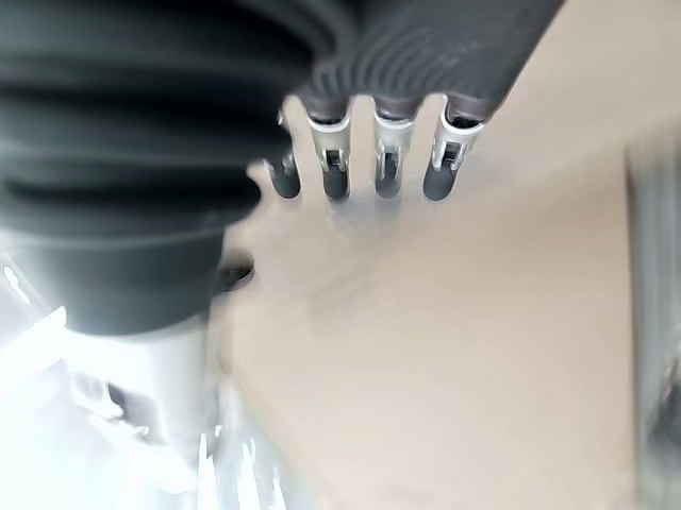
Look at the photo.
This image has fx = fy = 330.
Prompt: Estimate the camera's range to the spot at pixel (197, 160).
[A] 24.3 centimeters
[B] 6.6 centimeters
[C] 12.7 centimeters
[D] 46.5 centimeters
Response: [B] 6.6 centimeters

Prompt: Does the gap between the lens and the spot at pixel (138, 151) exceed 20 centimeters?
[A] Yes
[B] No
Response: [B] No

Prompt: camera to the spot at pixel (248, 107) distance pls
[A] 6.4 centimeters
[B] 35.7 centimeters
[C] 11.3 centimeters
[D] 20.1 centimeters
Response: [A] 6.4 centimeters

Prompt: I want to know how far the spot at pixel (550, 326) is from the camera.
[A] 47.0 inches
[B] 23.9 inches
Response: [B] 23.9 inches

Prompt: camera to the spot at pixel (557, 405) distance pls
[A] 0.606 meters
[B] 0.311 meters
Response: [A] 0.606 meters

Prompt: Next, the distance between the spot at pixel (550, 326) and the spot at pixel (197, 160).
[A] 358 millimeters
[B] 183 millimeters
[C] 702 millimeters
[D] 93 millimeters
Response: [C] 702 millimeters

